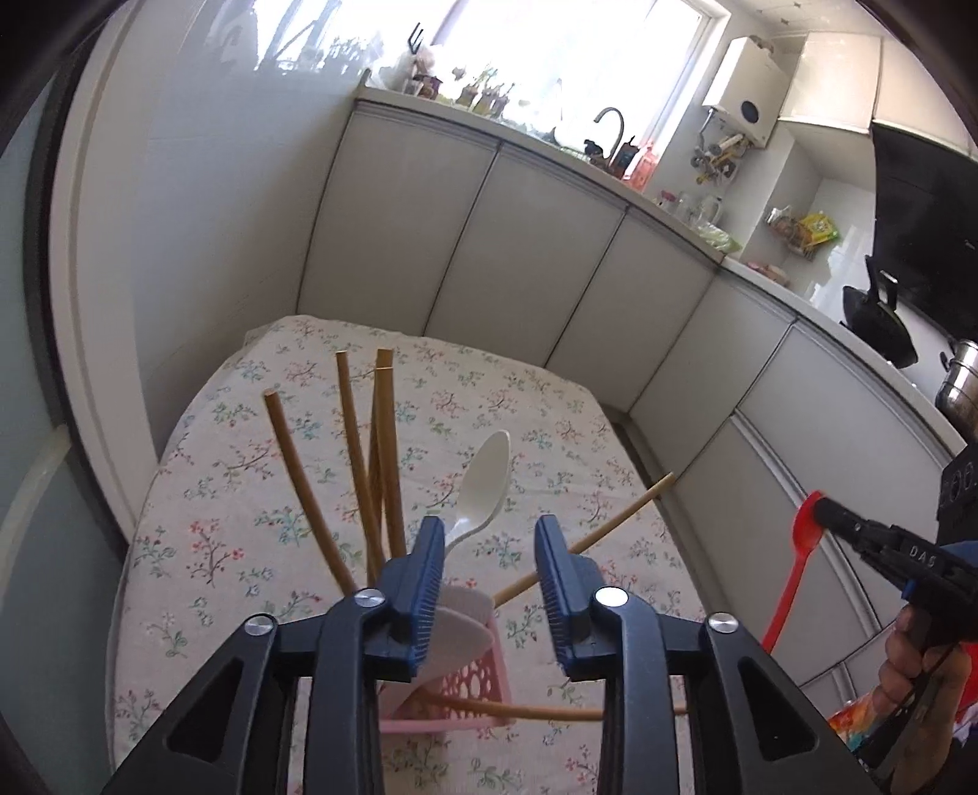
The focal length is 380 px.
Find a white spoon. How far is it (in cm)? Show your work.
Pixel: (483, 484)
Edge pixels: (461, 482), (501, 505)
Size in pixels = sqrt((501 - 461)^2 + (505 - 482)^2) = 46 px
Physical size: about 2.4 cm
Distance from the camera = focal length * physical size / size in pixels = 380 * 2.4 / 46 = 19.8 cm
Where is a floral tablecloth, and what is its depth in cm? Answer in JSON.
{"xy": [245, 490], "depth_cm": 28.6}
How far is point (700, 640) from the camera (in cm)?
6.2
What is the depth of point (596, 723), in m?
0.24
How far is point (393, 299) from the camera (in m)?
1.02
